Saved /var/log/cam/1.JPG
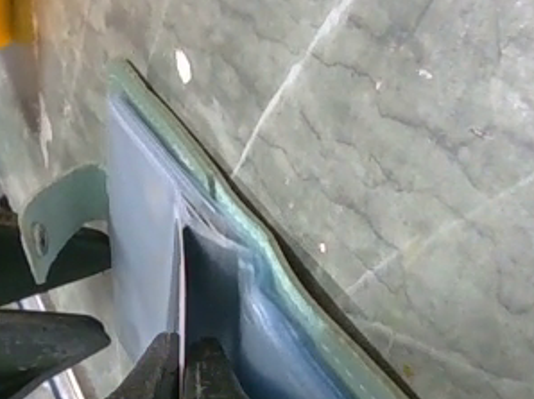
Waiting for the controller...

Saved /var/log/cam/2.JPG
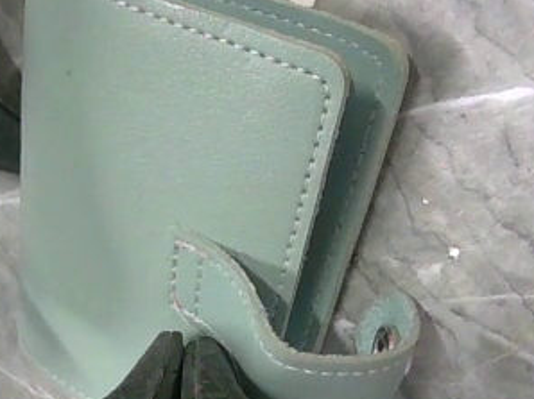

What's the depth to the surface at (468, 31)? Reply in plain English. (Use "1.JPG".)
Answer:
The camera is separated from the surface at (468, 31) by 0.083 m.
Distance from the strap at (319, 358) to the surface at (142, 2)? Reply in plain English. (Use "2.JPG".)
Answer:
In the real scene, the surface at (142, 2) and the strap at (319, 358) are separated by 0.069 m, point to point.
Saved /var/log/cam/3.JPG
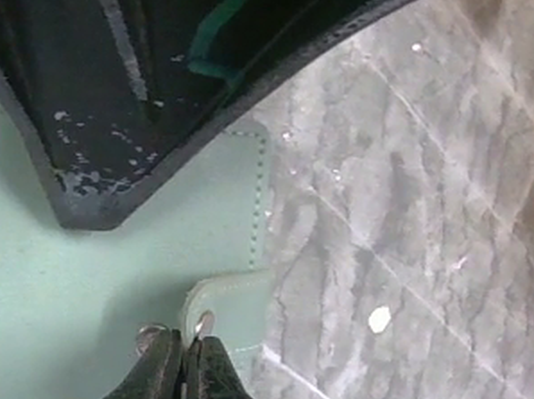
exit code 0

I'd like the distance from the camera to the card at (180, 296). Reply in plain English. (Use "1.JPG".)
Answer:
The range from the camera to the card at (180, 296) is 0.162 m.
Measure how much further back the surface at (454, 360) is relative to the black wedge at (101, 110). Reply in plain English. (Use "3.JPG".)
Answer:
From the viewpoint, the surface at (454, 360) is farther than the black wedge at (101, 110) by approximately 0.097 m.
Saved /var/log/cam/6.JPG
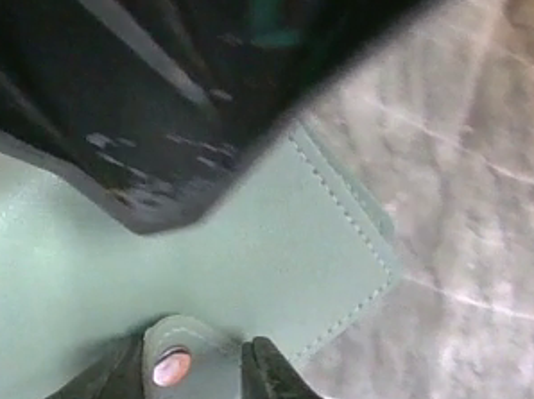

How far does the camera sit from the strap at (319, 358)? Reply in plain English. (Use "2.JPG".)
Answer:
Along the camera's viewing axis, the strap at (319, 358) is 0.123 m out.
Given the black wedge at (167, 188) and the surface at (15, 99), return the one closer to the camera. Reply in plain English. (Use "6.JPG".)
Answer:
When the black wedge at (167, 188) and the surface at (15, 99) are compared by distance to the camera, the closer is the surface at (15, 99).
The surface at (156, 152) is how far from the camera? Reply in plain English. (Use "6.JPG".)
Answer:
The camera is separated from the surface at (156, 152) by 0.096 m.
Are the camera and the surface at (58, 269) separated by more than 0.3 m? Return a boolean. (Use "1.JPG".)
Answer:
False
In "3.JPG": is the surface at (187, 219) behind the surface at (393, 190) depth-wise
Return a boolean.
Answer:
False
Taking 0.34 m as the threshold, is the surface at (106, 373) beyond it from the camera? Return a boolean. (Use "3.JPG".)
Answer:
False
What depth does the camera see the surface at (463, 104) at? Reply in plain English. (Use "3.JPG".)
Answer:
The estimated depth of the surface at (463, 104) from the camera is 0.206 m.
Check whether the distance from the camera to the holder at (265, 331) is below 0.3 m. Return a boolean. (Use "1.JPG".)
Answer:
True
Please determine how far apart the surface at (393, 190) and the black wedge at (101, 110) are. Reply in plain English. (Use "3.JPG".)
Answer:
The distance separating the surface at (393, 190) and the black wedge at (101, 110) is roughly 0.103 m.
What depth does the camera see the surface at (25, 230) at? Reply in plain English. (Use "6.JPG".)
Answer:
Relative to the camera, the surface at (25, 230) sits at a depth of 0.138 m.
